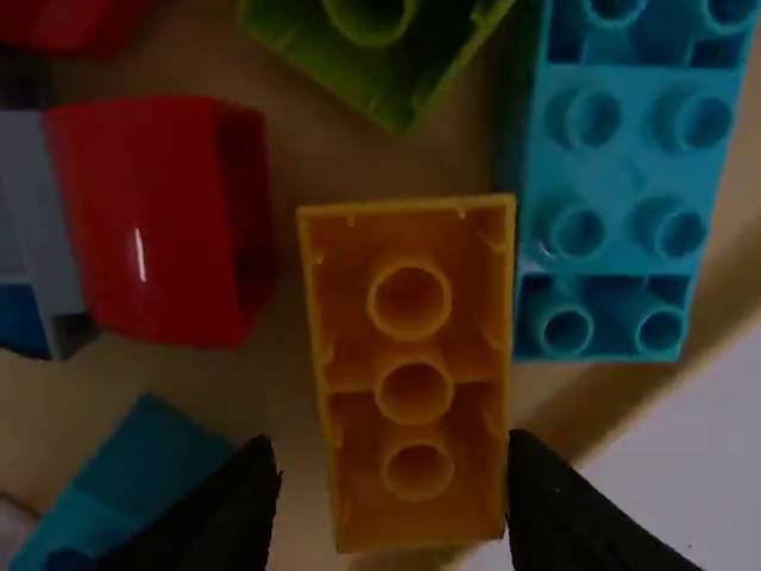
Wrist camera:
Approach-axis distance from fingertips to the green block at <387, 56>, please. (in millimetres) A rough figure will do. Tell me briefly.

Estimated 12 mm.

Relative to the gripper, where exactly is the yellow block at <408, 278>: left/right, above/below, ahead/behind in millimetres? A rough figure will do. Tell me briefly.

Travel 2 mm right, 43 mm up and 7 mm back.

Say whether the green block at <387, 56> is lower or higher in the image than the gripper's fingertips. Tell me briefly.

In the image, the green block at <387, 56> appears higher than the gripper's fingertips.

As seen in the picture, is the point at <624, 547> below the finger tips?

Yes.

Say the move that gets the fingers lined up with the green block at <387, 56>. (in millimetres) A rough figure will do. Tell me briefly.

Shift 1 mm left and 74 mm up.

